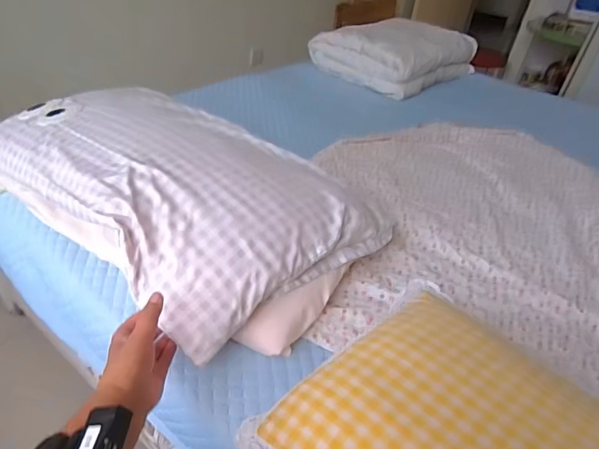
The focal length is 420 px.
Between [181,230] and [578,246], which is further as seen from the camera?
[578,246]

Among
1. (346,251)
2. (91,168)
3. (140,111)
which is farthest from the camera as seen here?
(140,111)

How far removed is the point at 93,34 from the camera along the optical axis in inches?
87.61

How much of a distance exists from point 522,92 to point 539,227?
1.143 metres

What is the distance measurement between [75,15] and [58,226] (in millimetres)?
1948

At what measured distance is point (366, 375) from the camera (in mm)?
486

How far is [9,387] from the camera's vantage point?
104.3 centimetres

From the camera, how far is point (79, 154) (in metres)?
0.611

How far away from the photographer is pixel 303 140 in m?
1.154

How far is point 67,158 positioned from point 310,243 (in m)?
0.377

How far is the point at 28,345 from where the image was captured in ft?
3.577

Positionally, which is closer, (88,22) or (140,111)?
(140,111)

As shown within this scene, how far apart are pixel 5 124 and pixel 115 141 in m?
0.260

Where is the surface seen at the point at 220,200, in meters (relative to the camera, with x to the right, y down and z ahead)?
(-0.109, -0.031, 0.574)

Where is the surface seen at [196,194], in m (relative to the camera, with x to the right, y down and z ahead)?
(-0.141, -0.039, 0.571)

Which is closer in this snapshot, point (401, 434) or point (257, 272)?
point (401, 434)

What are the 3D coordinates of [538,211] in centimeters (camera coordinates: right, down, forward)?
(50.9, -2.3, 95.9)

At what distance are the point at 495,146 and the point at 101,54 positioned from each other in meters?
2.051

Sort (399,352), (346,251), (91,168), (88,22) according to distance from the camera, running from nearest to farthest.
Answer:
(399,352), (91,168), (346,251), (88,22)

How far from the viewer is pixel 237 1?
261.6 centimetres

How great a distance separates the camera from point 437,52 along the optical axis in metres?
1.615

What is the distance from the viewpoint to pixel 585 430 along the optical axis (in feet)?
1.511

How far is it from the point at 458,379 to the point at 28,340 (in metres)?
1.125
